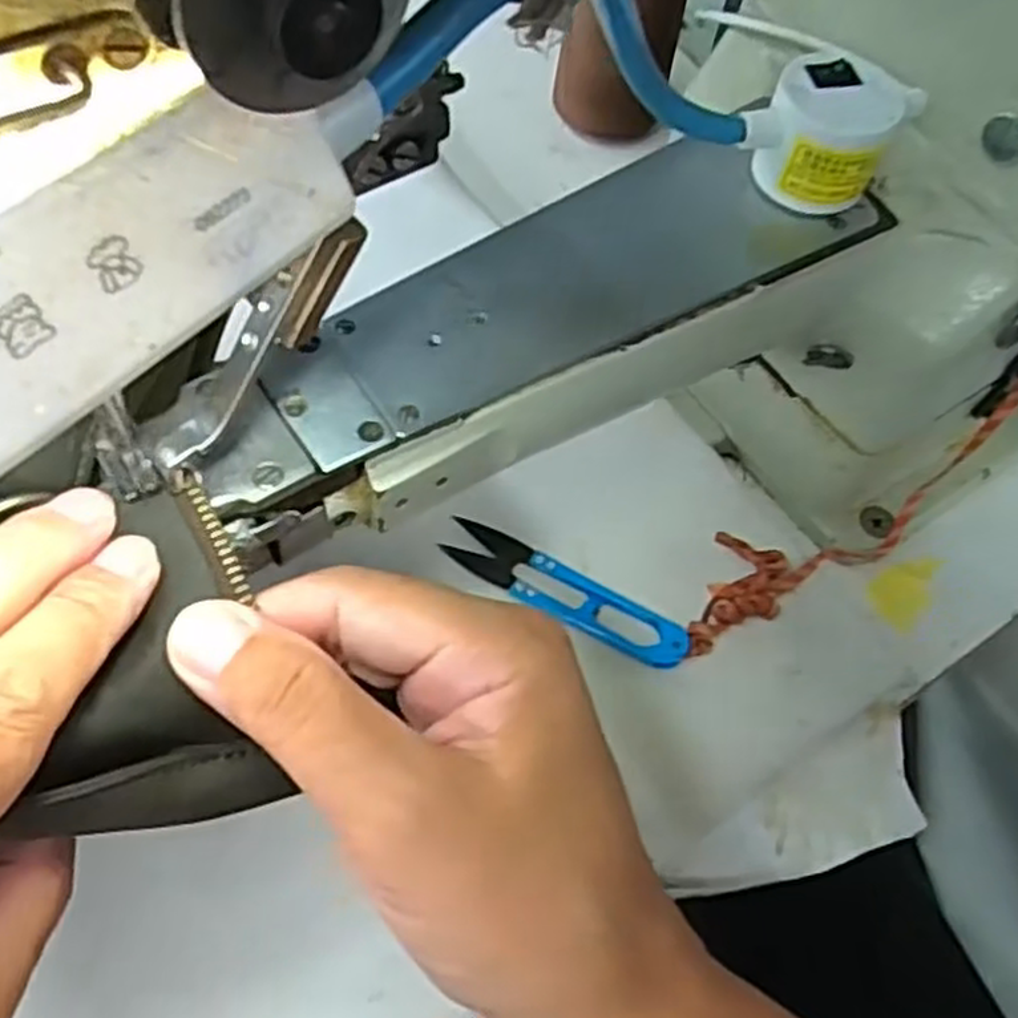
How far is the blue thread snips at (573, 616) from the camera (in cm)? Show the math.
Edges: (440, 545), (679, 663)
Real size ≈ 10.3 cm
Size in the image = √((679 - 440)² + (663 - 545)²) = 267 px
Focal length ≈ 950 px
Depth = focal length × real size / size in the image = 950 × 10.3 / 267 = 36.6 cm
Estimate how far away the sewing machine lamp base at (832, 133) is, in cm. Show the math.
Edges: (867, 61), (772, 201)
Real size ≈ 5.0 cm
Size in the image = √((867 - 772)² + (201 - 61)²) = 169 px
Depth = focal length × real size / size in the image = 950 × 5.0 / 169 = 28.1 cm
